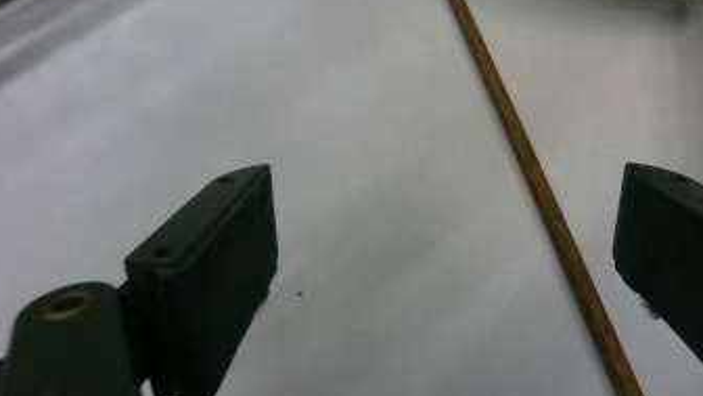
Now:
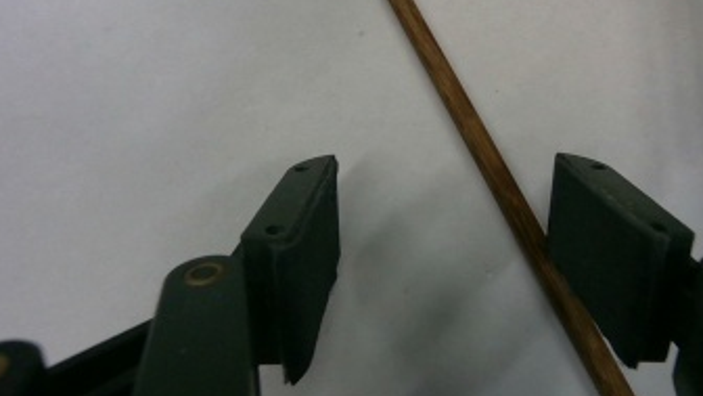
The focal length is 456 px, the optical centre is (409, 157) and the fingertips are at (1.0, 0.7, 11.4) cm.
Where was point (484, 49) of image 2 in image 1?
[546, 115]
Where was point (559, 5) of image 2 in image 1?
[603, 90]
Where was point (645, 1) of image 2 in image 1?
[665, 94]
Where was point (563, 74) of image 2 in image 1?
[603, 141]
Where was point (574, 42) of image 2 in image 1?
[612, 118]
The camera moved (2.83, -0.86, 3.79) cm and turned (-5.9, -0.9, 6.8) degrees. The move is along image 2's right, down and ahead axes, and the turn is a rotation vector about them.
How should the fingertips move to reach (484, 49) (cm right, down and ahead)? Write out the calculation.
In image 1: (546, 115)
Lens distortion: small
Without the rotation = (546, 115) rotated by (5.9, 0.9, -6.8) degrees = (547, 50)
Disparity in x = 547 - 484 = 63 px
Pixels from centre = 547 - 409 = 138 px
Depth = (focal length × move right - pixels from centre × move ahead) / disparity = (456 × 2.83 - 138 × 3.79) / 63 = (1290.48 - 523.02) / 63 = 767.46 / 63 = 12.2 cm
Right of the camera = (x - centre x) × depth / focal length = (484 - 409) × 12.2 / 456 = 2.0 cm
Down from the camera = (y - centre y) × depth / focal length = (49 - 157) × 12.2 / 456 = -2.9 cm
From the fingertips = (right, down, depth) - fingertips = (2.0, -2.9, 12.2) - (1.0, 0.7, 11.4) = (1.0, -3.6, 0.8) cm
Between the fingers? no
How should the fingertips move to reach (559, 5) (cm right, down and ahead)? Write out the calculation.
In image 1: (603, 90)
Lens distortion: small
Without the rotation = (603, 90) rotated by (5.9, 0.9, -6.8) degrees = (604, 17)
Disparity in x = 604 - 559 = 45 px
Pixels from centre = 604 - 409 = 195 px
Depth = (focal length × move right - pixels from centre × move ahead) / disparity = (456 × 2.83 - 195 × 3.79) / 45 = (1290.48 - 739.05) / 45 = 551.43 / 45 = 12.3 cm
Right of the camera = (x - centre x) × depth / focal length = (559 - 409) × 12.3 / 456 = 4.0 cm
Down from the camera = (y - centre y) × depth / focal length = (5 - 157) × 12.3 / 456 = -4.1 cm
From the fingertips = (right, down, depth) - fingertips = (4.0, -4.1, 12.3) - (1.0, 0.7, 11.4) = (3.0, -4.8, 0.9) cm
Between the fingers? no
